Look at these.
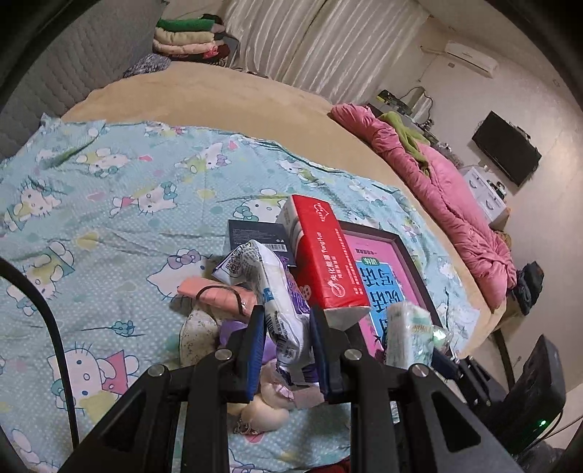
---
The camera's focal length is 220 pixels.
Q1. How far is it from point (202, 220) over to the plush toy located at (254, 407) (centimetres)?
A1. roughly 26.0cm

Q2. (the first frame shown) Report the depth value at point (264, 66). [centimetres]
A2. It's about 186.5cm away.

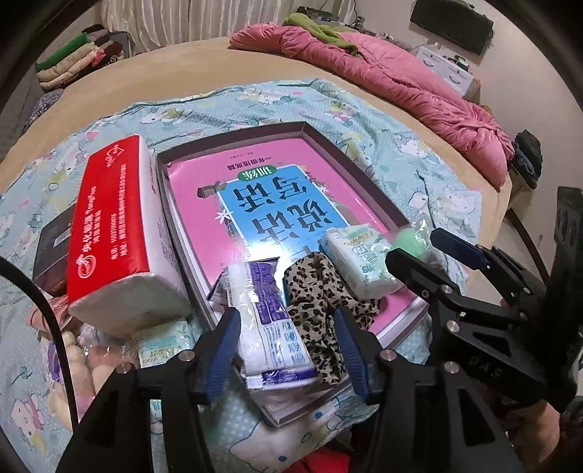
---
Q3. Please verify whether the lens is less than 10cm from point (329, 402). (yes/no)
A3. no

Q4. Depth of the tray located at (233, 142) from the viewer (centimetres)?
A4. The depth is 26.7cm.

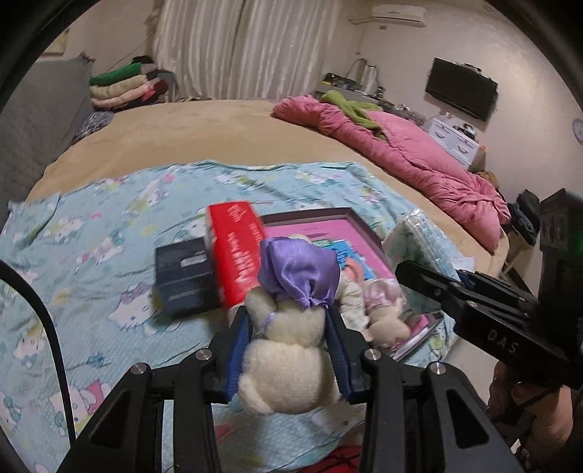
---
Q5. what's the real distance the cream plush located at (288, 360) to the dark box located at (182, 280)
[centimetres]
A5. ~19.3cm

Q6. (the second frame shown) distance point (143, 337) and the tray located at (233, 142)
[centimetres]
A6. About 25.3cm apart.

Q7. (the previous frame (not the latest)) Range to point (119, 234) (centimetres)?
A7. 10.8cm, roughly.

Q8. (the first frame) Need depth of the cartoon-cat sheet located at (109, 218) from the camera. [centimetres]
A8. Estimated at 23.8cm.

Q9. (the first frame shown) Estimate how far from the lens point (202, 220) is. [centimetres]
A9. It's 31.5cm away.

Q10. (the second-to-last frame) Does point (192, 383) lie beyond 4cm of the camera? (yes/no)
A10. yes

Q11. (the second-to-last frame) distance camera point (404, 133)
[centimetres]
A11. That's 39.1cm.

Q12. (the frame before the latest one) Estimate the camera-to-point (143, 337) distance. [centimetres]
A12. Estimated at 13.7cm.

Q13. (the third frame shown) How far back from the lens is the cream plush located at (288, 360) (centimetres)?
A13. It's about 8.9cm away.

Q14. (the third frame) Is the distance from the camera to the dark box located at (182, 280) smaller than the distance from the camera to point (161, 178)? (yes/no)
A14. yes

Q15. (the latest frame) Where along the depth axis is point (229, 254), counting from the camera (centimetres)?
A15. Approximately 24.8cm.

